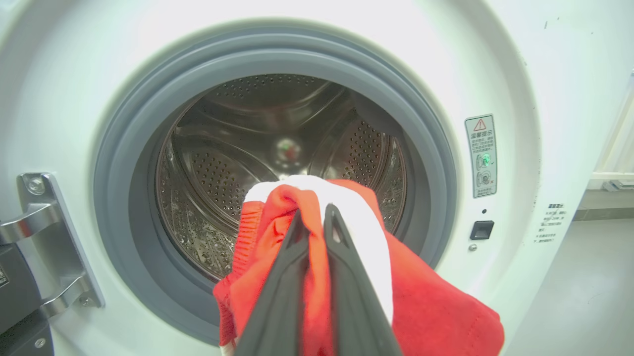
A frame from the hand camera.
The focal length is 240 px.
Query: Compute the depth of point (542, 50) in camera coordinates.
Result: ~177mm
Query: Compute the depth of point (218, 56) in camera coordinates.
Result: ~171mm
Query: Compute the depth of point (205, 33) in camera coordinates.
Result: ~165mm
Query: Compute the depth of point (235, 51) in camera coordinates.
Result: ~172mm
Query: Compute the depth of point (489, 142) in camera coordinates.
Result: ~220mm
